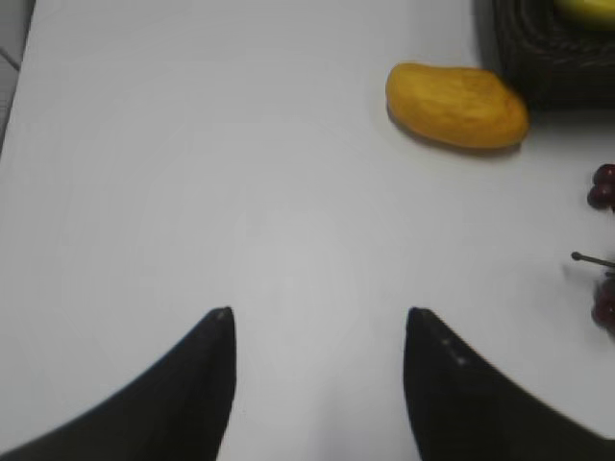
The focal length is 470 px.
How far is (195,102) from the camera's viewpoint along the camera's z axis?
1.456 ft

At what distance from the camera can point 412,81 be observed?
396 millimetres

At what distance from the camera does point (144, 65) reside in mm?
464

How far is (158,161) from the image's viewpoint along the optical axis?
1.360ft

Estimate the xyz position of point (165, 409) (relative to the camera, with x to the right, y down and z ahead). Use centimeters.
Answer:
(-2.2, 3.0, 7.4)

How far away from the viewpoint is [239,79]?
456 millimetres

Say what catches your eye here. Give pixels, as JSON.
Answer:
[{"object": "banana", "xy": [588, 11]}]

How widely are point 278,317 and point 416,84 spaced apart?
0.723 feet

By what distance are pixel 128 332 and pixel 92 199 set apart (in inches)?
4.82

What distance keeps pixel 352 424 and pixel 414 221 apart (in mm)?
163

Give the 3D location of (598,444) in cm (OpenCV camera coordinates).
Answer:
(4.0, 3.1, 6.5)

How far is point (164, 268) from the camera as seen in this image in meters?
0.370

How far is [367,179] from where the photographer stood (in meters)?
0.405

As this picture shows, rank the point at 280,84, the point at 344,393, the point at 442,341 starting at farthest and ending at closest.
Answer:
the point at 280,84 > the point at 344,393 > the point at 442,341

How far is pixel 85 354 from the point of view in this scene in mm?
341

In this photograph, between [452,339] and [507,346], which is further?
[507,346]

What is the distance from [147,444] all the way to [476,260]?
1.123ft

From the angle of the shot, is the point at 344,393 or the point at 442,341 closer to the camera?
the point at 442,341
